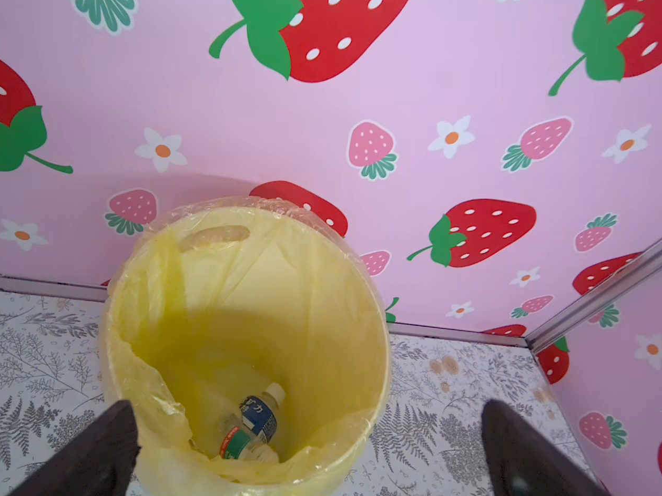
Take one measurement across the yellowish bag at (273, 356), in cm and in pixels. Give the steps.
Real size: about 24.9 cm
Edges: (102, 356), (389, 356)
Apparent size = 389 - 102 = 287 px
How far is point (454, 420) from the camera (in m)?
0.671
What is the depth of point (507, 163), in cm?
53.2
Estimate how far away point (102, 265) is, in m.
0.587
